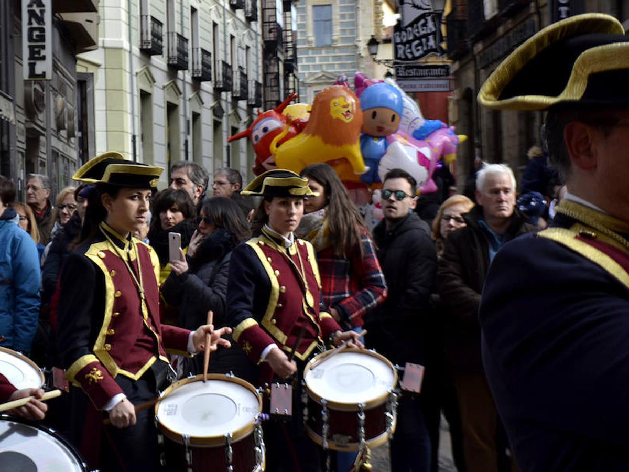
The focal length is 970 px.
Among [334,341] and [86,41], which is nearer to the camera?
[334,341]

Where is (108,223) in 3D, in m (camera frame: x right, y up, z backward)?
(-0.92, 0.06, -4.33)

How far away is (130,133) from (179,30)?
607cm

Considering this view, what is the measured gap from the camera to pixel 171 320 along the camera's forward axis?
6.22m

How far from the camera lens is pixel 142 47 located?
26.1 metres

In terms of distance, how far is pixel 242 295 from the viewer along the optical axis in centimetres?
482

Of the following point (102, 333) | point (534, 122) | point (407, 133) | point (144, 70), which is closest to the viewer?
point (102, 333)

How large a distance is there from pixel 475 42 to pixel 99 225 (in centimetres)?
2124

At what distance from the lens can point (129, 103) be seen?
25221 mm

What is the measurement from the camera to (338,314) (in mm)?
5348

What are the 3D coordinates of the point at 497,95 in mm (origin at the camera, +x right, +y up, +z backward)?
(363, 279, -1919)

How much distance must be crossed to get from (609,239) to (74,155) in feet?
74.0

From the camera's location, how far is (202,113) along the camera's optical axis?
32459 mm

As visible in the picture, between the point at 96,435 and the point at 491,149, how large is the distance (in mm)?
20356

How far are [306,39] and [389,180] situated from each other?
4087 centimetres

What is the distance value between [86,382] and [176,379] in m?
0.58

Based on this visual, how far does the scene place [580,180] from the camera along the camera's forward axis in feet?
6.11

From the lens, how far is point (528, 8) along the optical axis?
19996mm

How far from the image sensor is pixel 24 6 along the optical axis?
1613 centimetres

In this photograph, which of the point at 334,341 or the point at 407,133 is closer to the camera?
the point at 334,341

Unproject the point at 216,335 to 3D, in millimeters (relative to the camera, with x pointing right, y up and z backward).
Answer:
(-434, -441, -4300)

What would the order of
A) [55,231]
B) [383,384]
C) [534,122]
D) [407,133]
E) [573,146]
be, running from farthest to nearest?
[534,122], [407,133], [55,231], [383,384], [573,146]

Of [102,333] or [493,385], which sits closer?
[493,385]
